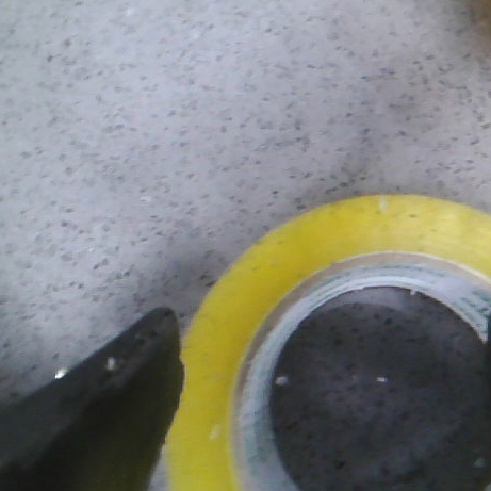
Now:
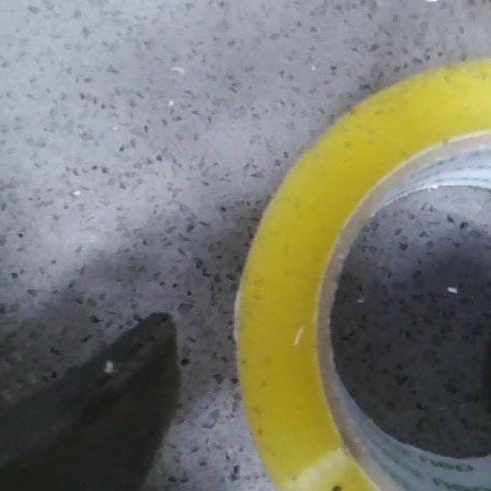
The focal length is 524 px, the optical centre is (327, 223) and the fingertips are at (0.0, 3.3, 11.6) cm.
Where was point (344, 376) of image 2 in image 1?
[288, 462]
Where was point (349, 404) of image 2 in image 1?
[285, 489]
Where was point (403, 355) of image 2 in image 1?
[339, 441]
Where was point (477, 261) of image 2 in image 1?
[401, 353]
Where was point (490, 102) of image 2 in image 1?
[366, 231]
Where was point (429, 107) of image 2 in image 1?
[319, 236]
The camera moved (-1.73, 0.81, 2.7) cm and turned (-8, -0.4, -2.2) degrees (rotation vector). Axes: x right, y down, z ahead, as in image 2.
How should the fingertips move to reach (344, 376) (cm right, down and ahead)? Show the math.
Same point in image 1: (288, 462)
Lens distortion: small
Corrected for the turn = (288, 462) rotated by (8, 0.4, 2.2) degrees = (286, 377)
Disparity in x = 286 - 344 = -58 px
Pixels from centre = 286 - 327 = -41 px
Depth = (focal length * move right - pixels from centre * move ahead) / disparity = (524 * (-1.73) - (-41) * 2.7) / (-58) = (-906.52 - (-110.7)) / (-58) = -795.82 / (-58) = 13.7 cm
Right of the camera = (x - centre x) * depth / focal length = (344 - 327) * 13.7 / 524 = 0.4 cm
Down from the camera = (y - centre y) * depth / focal length = (376 - 223) * 13.7 / 524 = 4.0 cm
Offset = (right, down, depth) - fingertips = (0.4, 4.0, 13.7) - (0.0, 3.3, 11.6) = (0.4, 0.7, 2.1) cm
Is that point where the fingertips would close? no
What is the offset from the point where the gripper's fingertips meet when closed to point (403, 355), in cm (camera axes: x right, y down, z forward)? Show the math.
Same point in image 1: (339, 441)
Lens distortion: small
Corrected for the turn = (339, 441) rotated by (8, 0.4, 2.2) degrees = (335, 360)
Disparity in x = 335 - 403 = -68 px
Pixels from centre = 335 - 327 = 8 px
Depth = (focal length * move right - pixels from centre * move ahead) / disparity = (524 * (-1.73) - 8 * 2.7) / (-68) = (-906.52 - 21.6) / (-68) = -928.12 / (-68) = 13.6 cm
Right of the camera = (x - centre x) * depth / focal length = (403 - 327) * 13.6 / 524 = 2.0 cm
Down from the camera = (y - centre y) * depth / focal length = (355 - 223) * 13.6 / 524 = 3.4 cm
Offset = (right, down, depth) - fingertips = (2.0, 3.4, 13.6) - (0.0, 3.3, 11.6) = (2.0, 0.1, 2.0) cm
Is that point where the fingertips would close? no
